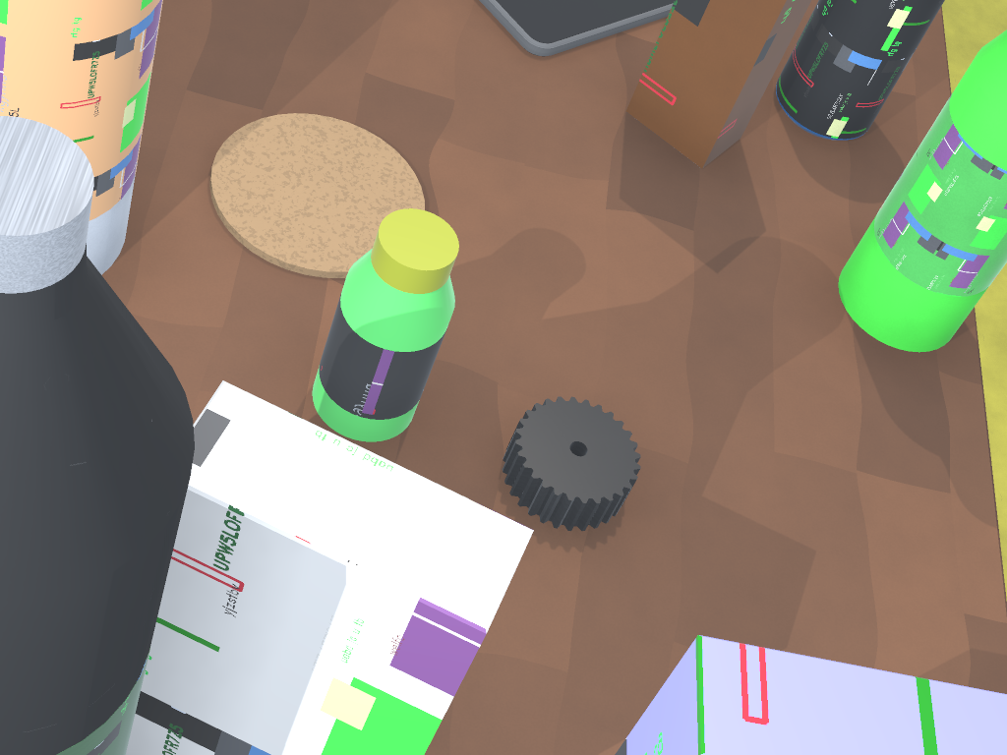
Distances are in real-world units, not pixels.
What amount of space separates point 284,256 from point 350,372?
93mm

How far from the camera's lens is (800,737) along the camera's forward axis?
18.17 inches

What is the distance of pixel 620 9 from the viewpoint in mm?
903

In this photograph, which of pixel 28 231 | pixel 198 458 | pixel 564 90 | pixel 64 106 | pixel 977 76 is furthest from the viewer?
pixel 564 90

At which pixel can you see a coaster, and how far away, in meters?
(309, 191), 0.771 meters

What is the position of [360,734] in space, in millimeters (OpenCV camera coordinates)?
(-41, 103, 513)

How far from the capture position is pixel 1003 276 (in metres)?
2.088

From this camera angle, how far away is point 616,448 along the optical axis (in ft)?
2.317

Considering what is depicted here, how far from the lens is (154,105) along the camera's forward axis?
783 millimetres

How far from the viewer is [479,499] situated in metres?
0.697

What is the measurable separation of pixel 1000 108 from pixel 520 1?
0.269m

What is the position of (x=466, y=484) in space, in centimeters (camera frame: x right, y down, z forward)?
(-1.5, 4.2, 70.0)

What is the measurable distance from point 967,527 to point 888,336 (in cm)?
10.1

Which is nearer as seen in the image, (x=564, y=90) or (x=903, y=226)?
(x=903, y=226)

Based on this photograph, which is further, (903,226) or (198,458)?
(903,226)

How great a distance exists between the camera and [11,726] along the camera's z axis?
399 mm

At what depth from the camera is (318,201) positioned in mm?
768

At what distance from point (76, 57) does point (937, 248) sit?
37.6cm
